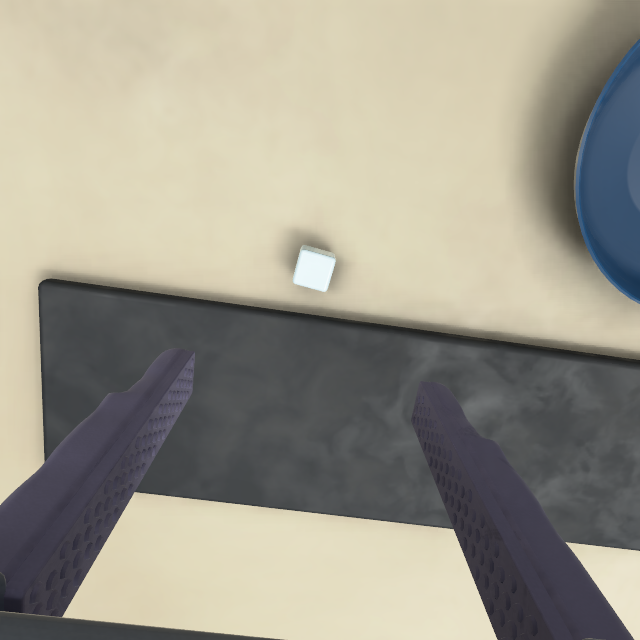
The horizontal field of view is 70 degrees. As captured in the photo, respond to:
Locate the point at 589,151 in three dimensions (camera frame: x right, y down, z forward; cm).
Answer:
(19.6, -12.3, 33.1)

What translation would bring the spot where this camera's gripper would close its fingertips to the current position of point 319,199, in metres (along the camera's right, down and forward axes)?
(0.005, -0.119, 0.191)

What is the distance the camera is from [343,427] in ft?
1.302

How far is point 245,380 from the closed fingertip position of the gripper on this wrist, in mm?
225

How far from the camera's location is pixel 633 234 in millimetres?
355

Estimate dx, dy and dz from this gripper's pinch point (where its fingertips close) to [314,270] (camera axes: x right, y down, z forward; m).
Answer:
(0.001, -0.062, 0.179)

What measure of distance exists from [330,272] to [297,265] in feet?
0.084

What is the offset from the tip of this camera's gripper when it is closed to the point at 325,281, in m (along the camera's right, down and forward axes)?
(0.009, -0.054, 0.181)

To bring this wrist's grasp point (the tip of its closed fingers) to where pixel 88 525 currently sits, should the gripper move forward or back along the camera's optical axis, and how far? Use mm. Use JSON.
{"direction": "back", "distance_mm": 79}

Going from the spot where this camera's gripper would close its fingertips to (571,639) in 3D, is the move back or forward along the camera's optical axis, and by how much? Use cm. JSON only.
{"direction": "back", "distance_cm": 9.4}

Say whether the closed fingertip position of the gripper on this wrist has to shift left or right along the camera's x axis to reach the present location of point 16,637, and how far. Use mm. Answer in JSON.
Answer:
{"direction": "left", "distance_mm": 28}

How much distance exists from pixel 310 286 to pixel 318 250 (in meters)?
0.030

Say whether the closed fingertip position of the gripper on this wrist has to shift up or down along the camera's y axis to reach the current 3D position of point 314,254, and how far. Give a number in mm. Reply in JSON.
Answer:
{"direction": "up", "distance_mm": 74}

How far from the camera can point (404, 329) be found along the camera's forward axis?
37.7 cm

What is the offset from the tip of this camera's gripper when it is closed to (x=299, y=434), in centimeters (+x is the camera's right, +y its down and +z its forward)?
(-1.3, 7.6, 23.2)

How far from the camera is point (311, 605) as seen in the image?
48.0 cm

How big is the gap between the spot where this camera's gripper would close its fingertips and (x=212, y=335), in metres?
0.220

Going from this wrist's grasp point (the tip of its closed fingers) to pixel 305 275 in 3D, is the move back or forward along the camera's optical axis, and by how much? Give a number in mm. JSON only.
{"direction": "forward", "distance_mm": 180}

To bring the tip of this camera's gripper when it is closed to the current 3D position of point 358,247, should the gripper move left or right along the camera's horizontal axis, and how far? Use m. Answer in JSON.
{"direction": "right", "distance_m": 0.036}

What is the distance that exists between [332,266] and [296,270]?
1.08 inches
